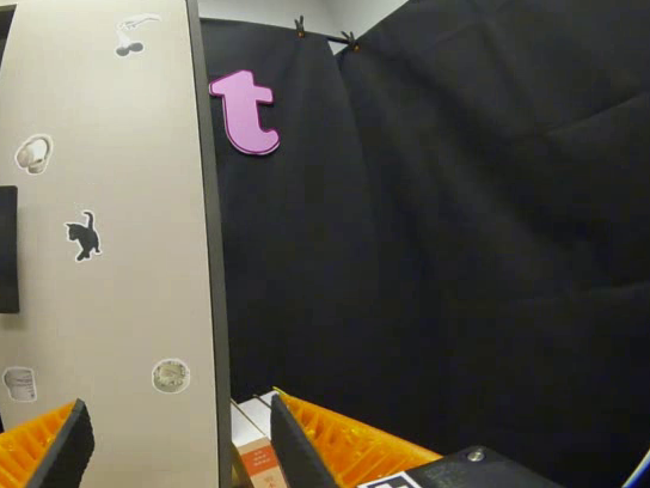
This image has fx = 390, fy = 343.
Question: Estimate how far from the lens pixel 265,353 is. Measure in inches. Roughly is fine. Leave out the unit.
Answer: 34

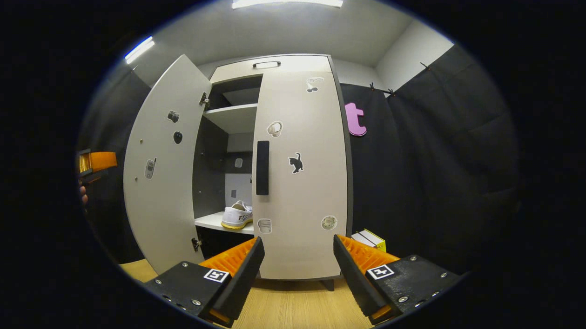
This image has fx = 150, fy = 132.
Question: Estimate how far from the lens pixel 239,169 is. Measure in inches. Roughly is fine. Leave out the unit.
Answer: 28

